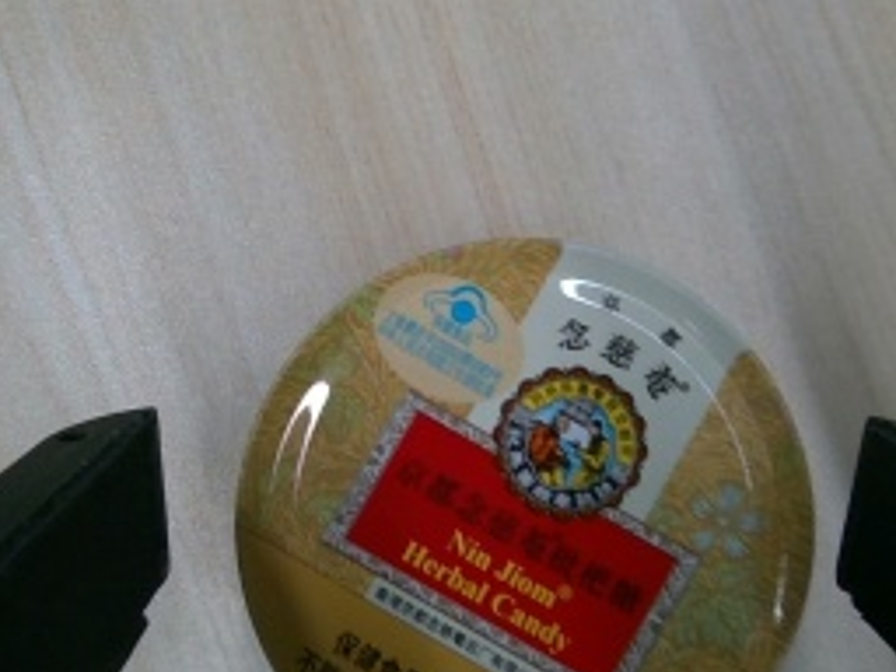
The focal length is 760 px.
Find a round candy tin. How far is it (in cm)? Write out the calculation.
Location: (526, 502)
Opposite edges: (239, 521), (810, 521)
Size in the image = 810 − 239 = 571 px
True size ≈ 6.9 cm
Depth = focal length × true size ÷ size in the image = 760 × 6.9 ÷ 571 = 9.2 cm
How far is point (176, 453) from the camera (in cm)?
11.7
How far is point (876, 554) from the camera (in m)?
0.084
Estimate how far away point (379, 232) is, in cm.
11.8
